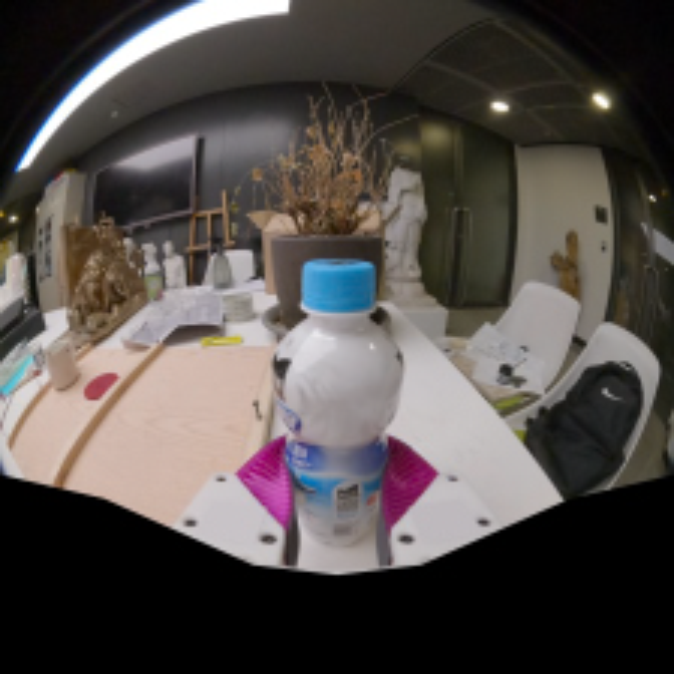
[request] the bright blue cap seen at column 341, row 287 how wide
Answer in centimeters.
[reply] 1.8 centimeters.
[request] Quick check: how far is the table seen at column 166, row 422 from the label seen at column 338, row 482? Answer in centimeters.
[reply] 28.6 centimeters.
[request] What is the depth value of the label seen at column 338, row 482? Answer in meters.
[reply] 0.103 meters.
